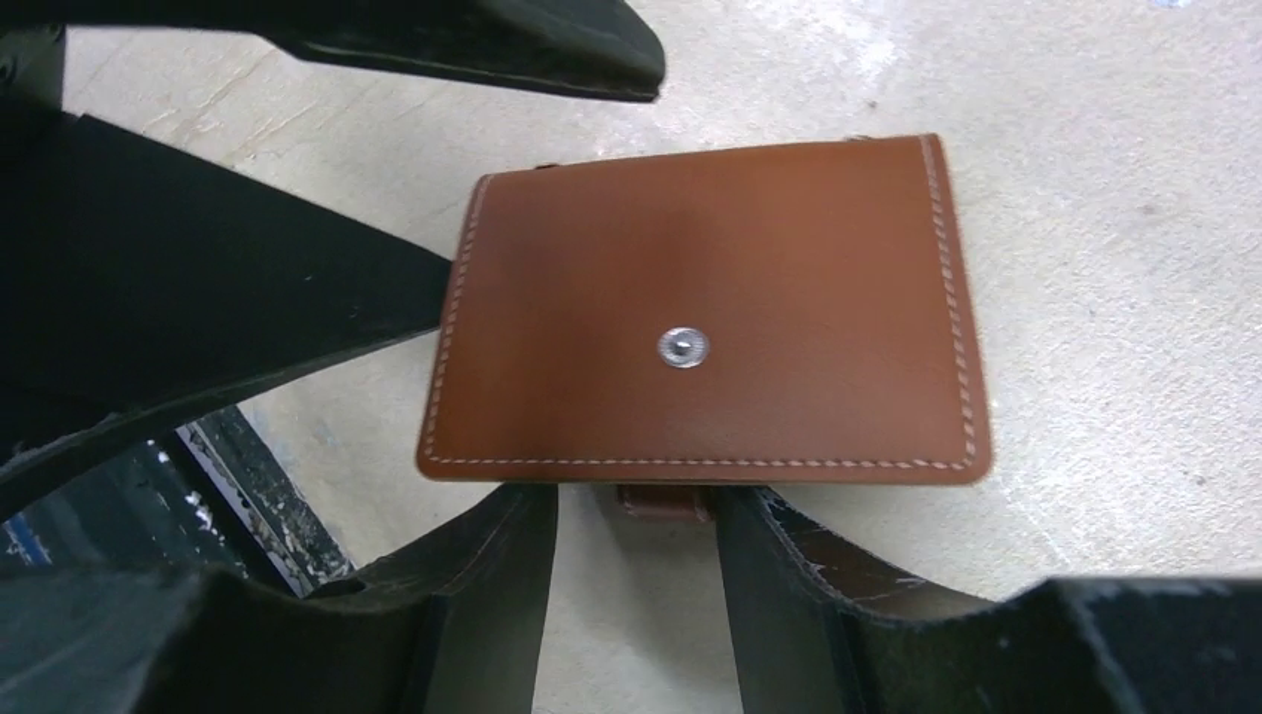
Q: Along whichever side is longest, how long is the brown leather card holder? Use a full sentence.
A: Lengthwise, the brown leather card holder comes in at around 3.9 inches.
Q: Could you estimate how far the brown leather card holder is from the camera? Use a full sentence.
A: As far as I can tell, the brown leather card holder is 4.8 inches from the camera.
